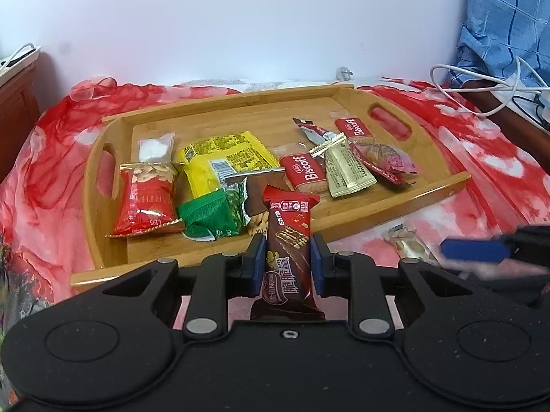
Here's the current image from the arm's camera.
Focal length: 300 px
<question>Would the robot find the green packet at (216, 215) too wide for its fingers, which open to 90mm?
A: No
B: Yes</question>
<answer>A: No</answer>
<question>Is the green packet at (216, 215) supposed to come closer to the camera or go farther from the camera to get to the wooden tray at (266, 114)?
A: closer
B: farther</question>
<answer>B: farther</answer>
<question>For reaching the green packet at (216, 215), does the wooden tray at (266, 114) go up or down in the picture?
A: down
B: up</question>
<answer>A: down</answer>
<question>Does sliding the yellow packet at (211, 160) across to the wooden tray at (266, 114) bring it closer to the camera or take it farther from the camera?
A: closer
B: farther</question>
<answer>B: farther</answer>
